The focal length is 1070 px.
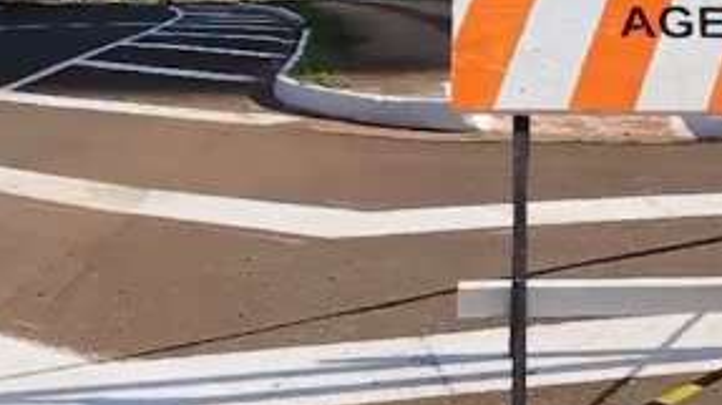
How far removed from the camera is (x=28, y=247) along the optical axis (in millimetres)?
6529

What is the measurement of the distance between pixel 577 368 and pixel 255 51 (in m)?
15.3

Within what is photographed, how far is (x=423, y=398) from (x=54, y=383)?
154 cm

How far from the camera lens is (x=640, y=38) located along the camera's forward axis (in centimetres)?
289

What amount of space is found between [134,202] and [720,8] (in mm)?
5467

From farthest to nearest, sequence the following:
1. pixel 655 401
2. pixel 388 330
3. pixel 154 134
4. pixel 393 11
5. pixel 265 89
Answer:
pixel 393 11
pixel 265 89
pixel 154 134
pixel 388 330
pixel 655 401

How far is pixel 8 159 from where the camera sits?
922 centimetres

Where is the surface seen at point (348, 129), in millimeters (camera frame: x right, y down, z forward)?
(-121, -716, 10538)

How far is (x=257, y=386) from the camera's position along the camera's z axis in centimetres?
436

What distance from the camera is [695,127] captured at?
943 cm

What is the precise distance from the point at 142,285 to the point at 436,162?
365 cm

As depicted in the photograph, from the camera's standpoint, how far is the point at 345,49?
18.7 m

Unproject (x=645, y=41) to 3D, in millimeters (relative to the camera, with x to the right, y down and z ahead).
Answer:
(771, -436, 2890)

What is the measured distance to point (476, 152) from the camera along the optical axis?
30.2ft

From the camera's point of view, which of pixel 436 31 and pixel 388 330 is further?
pixel 436 31

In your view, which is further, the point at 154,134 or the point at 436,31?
the point at 436,31

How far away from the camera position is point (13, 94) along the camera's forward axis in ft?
44.0

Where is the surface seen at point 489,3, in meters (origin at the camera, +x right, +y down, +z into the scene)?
(0.35, -0.54, 2.91)

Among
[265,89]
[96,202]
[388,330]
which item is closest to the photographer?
[388,330]

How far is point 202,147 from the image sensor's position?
9.76m

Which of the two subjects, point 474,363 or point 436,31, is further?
point 436,31

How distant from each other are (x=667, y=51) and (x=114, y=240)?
4.51 meters

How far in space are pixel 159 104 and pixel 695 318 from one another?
8.57 metres
